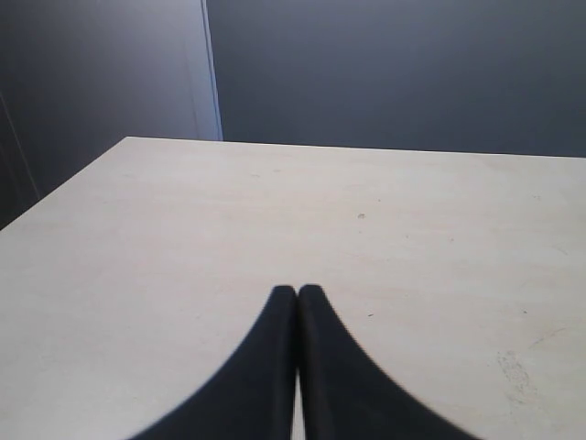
The spot at pixel (191,151) and the spot at pixel (292,200): distance in cm? Best guess: 23.4 cm.
Range to the spot at pixel (148,125) in cm? Approximately 114.4 cm.
Which has the larger depth value, the spot at pixel (292,200) or the spot at pixel (27,189)? It's the spot at pixel (27,189).
Give me the range from the camera to the spot at pixel (362,204). Answer in cm. 56.2 cm, roughly.
